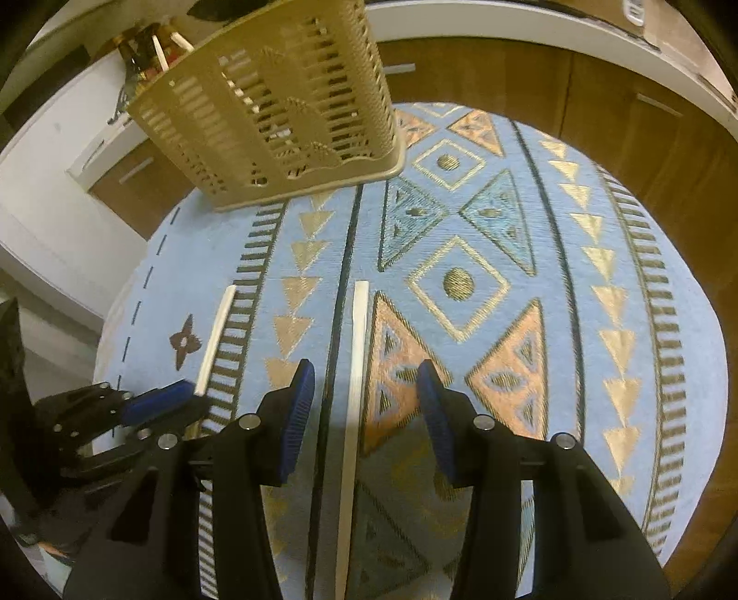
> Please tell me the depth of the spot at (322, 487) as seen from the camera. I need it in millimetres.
120 mm from the camera.
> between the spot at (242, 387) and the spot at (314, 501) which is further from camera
the spot at (242, 387)
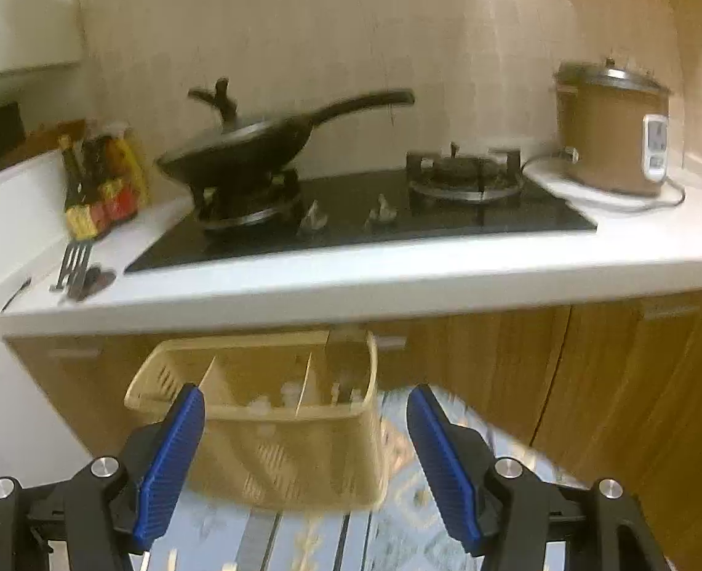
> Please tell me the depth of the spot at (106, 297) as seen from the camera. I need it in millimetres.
467 mm from the camera.
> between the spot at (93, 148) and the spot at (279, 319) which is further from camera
the spot at (93, 148)
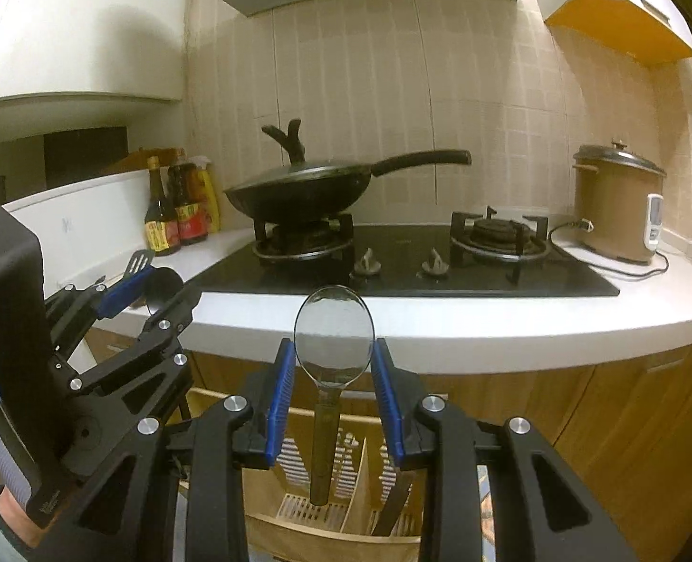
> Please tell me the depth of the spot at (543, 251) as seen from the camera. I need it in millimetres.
474 mm from the camera.
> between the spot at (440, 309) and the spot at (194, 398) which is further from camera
the spot at (440, 309)
